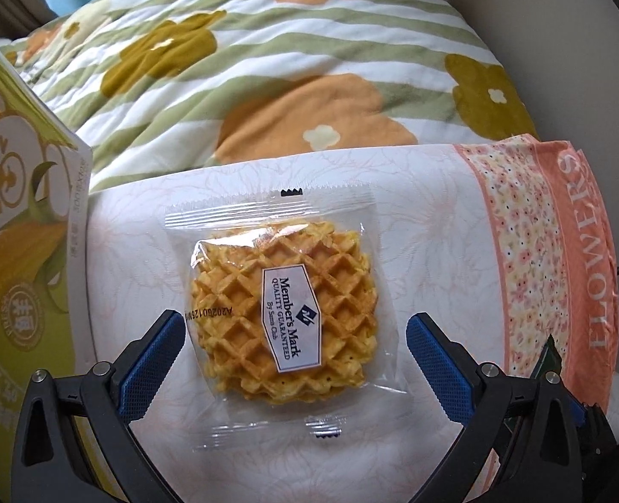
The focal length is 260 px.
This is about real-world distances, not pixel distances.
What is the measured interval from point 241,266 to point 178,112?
0.347 meters

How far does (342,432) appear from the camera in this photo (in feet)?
0.401

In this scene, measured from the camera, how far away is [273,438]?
0.117 metres

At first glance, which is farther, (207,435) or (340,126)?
(340,126)

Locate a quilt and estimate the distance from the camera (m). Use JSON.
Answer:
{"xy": [254, 84], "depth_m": 0.342}

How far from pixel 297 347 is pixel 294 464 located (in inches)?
3.39

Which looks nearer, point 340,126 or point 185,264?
point 185,264

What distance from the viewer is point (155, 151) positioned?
0.986ft

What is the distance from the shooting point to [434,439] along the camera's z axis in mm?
127

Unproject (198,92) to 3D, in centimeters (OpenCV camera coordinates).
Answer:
(-17.4, -25.1, 33.3)

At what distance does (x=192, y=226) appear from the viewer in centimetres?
12.7

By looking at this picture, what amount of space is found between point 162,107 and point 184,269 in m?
0.352

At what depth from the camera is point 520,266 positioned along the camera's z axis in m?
0.157

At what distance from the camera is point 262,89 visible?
34.3 centimetres

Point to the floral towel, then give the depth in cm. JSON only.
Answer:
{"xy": [425, 216], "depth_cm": 15.0}

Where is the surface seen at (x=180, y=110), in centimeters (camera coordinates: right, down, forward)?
(-19.3, -21.2, 32.2)

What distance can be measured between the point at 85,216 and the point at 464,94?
0.618m

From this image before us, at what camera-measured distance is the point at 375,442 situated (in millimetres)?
123
